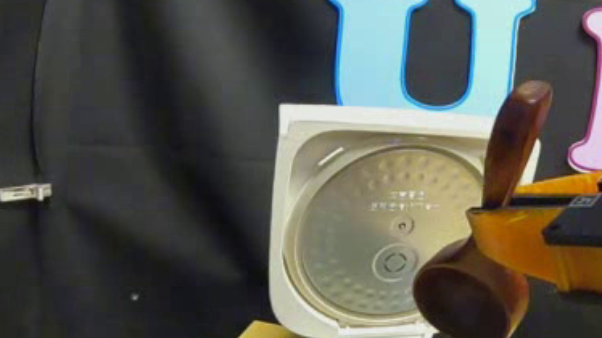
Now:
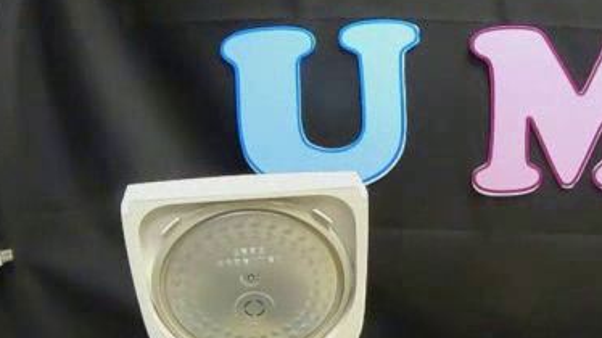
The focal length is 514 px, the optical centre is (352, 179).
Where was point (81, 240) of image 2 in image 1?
[133, 180]
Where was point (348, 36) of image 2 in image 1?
out of view
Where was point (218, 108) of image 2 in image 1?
[315, 50]
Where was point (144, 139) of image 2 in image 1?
[224, 75]
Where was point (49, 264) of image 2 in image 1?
[91, 205]
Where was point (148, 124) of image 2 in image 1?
[231, 60]
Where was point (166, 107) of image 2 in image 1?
[254, 43]
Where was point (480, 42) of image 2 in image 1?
[592, 20]
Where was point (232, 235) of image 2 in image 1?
[396, 175]
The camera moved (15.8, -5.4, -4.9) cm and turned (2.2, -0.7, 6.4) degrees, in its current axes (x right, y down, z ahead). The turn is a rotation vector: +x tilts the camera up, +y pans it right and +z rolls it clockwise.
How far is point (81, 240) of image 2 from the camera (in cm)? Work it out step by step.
Same point in image 1: (133, 180)
Lens distortion: too large to triangulate
Estimated depth ~ 91.0 cm
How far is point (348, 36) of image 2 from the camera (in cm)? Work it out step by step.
Same point in image 1: out of view, so can't triangulate
Estimated depth ~ 81.7 cm
